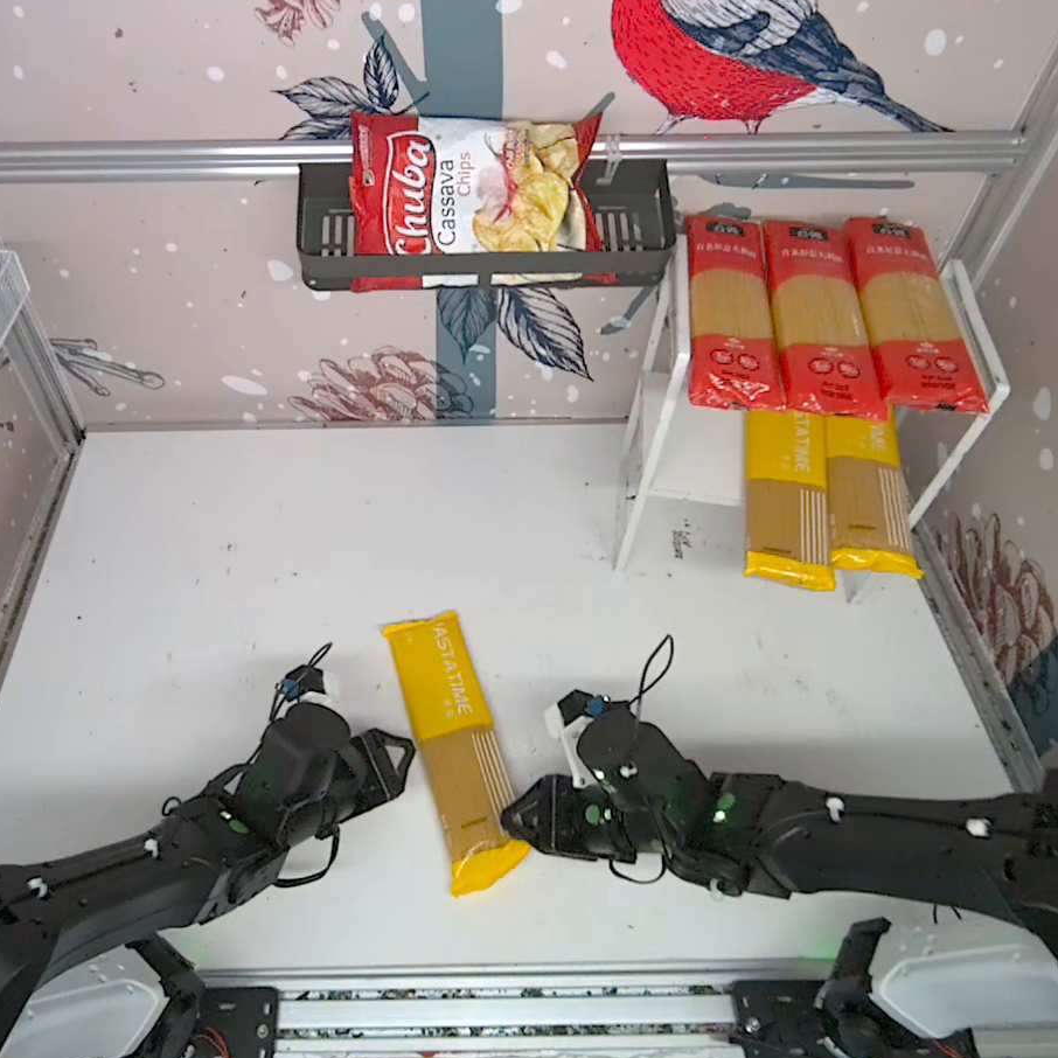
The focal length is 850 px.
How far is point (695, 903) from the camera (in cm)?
82.2
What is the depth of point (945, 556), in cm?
113.1
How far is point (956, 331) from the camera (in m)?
0.83
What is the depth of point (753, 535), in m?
0.89
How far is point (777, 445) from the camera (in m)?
0.96
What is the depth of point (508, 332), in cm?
118.1
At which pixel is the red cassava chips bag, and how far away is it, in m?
(505, 186), 0.886 m
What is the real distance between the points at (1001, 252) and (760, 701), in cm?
61.7
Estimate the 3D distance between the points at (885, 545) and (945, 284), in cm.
28.2
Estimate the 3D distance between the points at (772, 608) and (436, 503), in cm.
44.1
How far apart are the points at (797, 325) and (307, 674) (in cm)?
58.3
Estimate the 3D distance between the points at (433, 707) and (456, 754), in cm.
5.8
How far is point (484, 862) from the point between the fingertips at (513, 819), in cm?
4.9
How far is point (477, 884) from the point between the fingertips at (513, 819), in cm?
7.0
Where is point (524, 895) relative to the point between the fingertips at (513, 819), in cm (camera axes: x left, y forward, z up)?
-1.0, -0.9, -7.0
